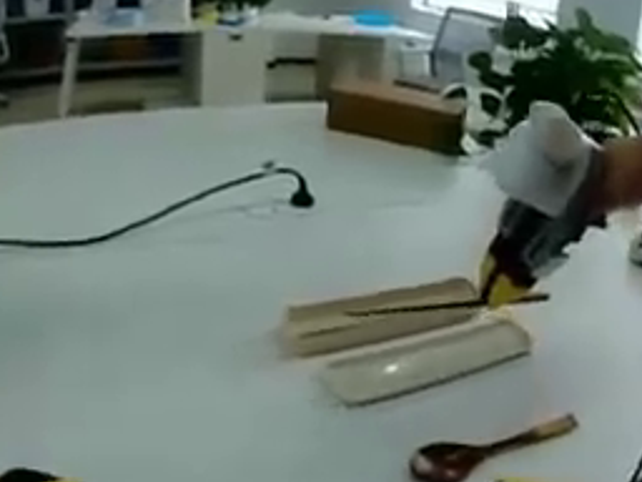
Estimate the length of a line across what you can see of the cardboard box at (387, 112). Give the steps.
Real span: about 30.7 cm
Endpoints: (326, 99), (461, 128)
Apparent span = sqrt((461 - 326)^2 + (128 - 99)^2) = 138 px
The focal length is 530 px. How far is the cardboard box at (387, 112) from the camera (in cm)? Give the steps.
Distance = focal length * real span / apparent span = 530 * 30.7 / 138 = 117.9 cm
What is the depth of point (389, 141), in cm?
114.5
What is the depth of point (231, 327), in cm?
54.6
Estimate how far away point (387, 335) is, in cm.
54.4
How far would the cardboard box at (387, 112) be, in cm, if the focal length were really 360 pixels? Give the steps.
Distance = focal length * real span / apparent span = 360 * 30.7 / 138 = 80.1 cm
